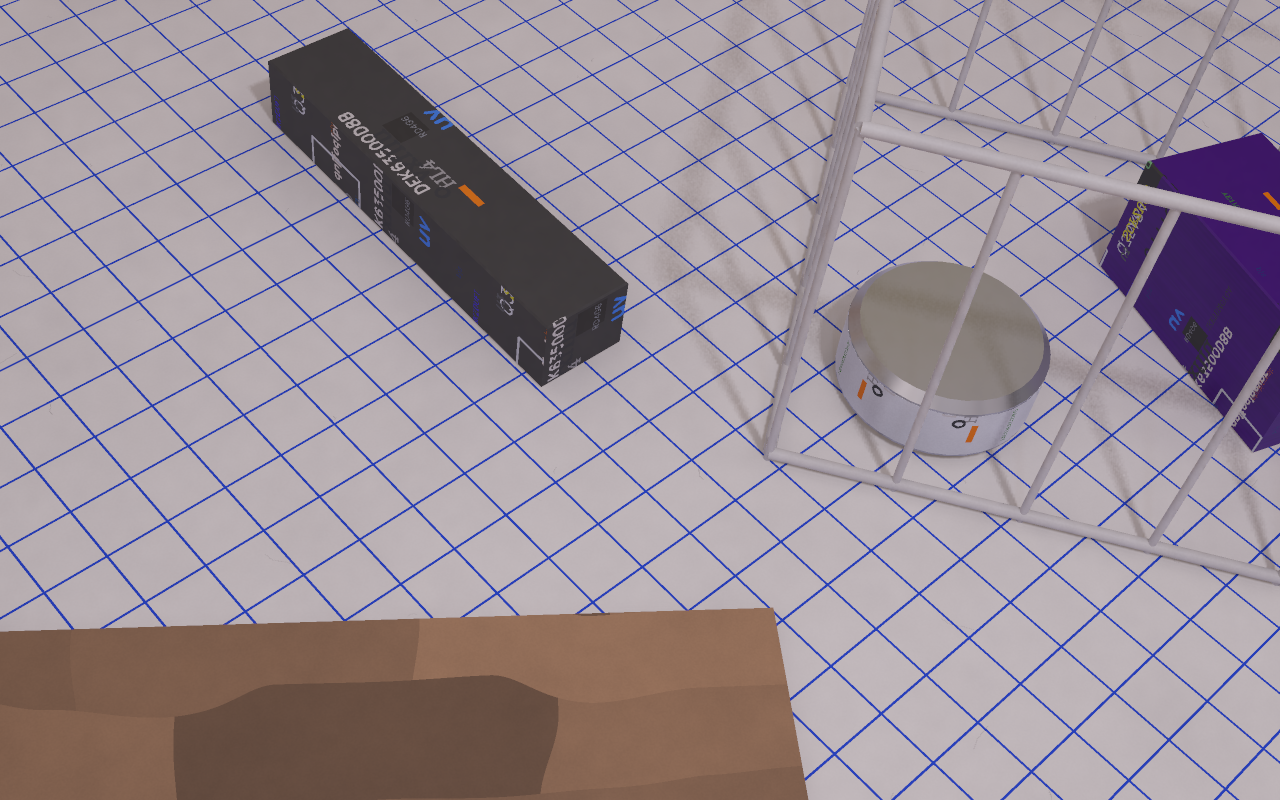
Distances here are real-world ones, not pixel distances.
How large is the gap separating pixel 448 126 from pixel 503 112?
0.07 meters

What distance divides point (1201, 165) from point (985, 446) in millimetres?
163

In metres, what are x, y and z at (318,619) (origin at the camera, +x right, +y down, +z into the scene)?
(-0.117, 0.080, 0.590)

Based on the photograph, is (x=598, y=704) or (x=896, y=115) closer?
(x=598, y=704)

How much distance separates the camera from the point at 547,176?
0.75 meters

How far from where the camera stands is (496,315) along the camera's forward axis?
670mm

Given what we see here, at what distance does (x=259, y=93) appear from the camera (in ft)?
2.51

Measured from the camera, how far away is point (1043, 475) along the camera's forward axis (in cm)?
62.9

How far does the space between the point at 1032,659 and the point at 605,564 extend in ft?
0.54

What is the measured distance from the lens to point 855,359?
0.66 m

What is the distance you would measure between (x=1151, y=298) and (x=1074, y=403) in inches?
6.03

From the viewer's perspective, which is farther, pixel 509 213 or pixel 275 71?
pixel 275 71

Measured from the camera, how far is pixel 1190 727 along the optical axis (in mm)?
602

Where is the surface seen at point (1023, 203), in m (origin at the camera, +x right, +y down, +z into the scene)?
(0.183, -0.094, 0.777)

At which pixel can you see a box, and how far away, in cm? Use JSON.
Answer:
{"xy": [448, 206], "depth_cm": 67.9}

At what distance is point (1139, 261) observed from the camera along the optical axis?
72.7cm

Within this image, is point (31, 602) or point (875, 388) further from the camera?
point (875, 388)

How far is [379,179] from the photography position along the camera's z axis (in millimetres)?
695
